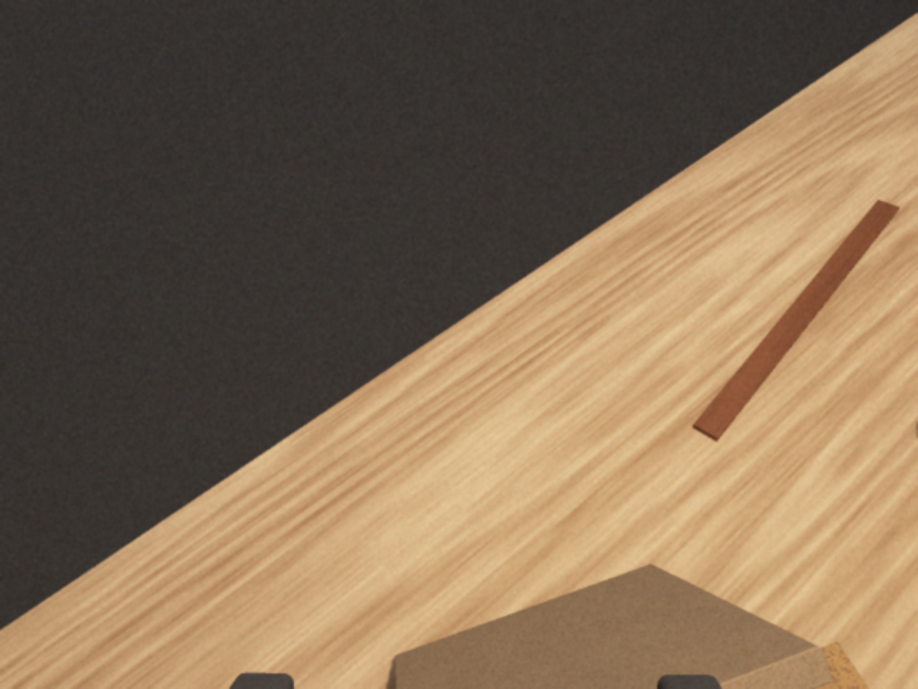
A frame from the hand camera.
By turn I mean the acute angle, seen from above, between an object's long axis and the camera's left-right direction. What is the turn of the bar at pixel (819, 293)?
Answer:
48°
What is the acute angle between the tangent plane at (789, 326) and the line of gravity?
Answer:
90°
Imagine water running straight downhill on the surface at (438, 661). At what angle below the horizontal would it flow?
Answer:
53°
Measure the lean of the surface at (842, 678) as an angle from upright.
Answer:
90°
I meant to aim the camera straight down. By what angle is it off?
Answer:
42°
